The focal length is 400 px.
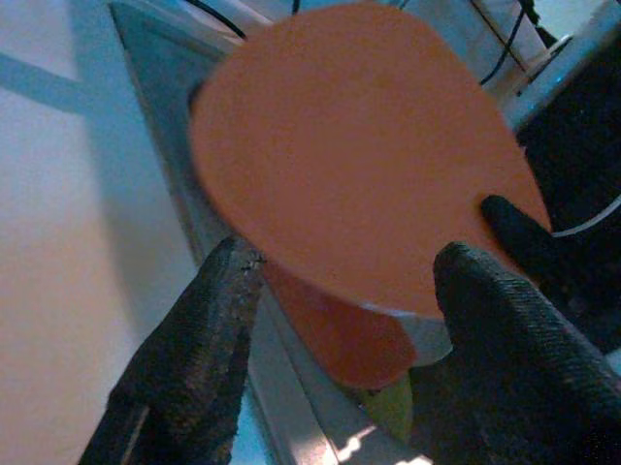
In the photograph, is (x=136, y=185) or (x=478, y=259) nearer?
(x=478, y=259)

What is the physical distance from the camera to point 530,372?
0.202 feet

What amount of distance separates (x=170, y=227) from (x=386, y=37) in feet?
0.612

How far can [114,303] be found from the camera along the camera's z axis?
0.470 feet

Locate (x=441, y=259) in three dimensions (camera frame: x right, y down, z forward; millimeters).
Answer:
(32, 6, 98)

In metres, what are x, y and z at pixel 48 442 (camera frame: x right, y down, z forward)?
(-0.072, 0.056, 0.107)

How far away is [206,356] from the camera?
0.200ft

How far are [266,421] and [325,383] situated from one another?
0.040 meters

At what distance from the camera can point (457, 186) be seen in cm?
24.1

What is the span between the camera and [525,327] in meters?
0.064

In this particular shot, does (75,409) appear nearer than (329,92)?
Yes

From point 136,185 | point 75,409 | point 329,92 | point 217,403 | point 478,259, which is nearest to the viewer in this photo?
point 217,403

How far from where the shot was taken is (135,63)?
0.249 meters

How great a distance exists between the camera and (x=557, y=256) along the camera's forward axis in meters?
0.224

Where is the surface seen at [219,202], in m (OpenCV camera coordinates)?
(-0.038, -0.013, 0.161)

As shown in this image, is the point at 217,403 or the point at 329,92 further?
the point at 329,92

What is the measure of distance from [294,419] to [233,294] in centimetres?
10.5

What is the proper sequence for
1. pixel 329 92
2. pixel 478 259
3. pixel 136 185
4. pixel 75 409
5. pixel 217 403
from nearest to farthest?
pixel 217 403
pixel 478 259
pixel 75 409
pixel 136 185
pixel 329 92

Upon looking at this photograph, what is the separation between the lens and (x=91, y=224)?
15.7 centimetres

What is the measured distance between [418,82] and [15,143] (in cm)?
22.6

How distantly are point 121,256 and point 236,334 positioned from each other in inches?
4.18

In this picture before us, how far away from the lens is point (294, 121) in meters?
0.210

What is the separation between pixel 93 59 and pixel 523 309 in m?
0.253
